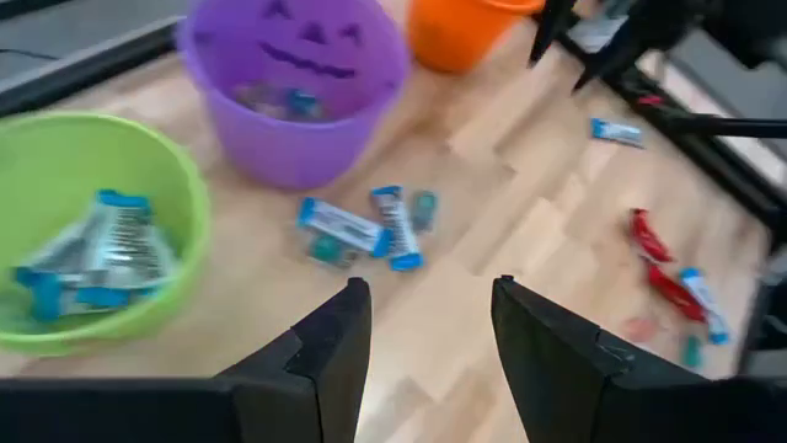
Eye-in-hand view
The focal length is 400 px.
In the left-right direction, the purple bucket @ (321,47) is displaced from the claw by 9.0 cm to the left.
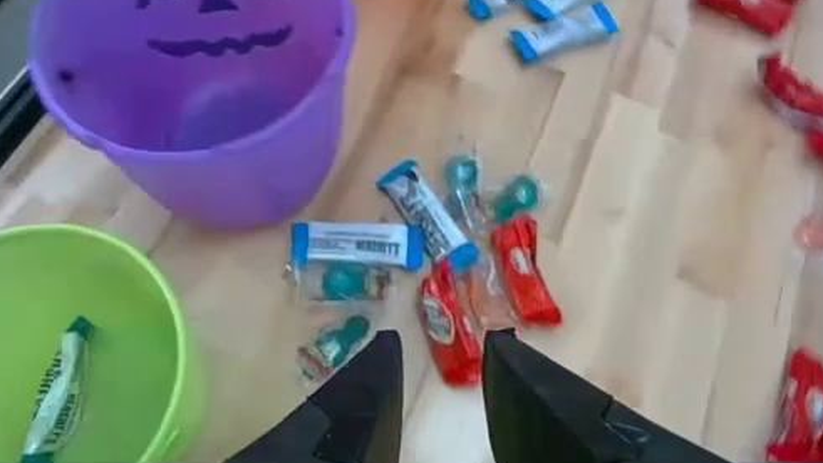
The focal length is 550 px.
In the left-right direction, the red candy @ (450,334) is displaced from the claw by 2.7 cm to the right.
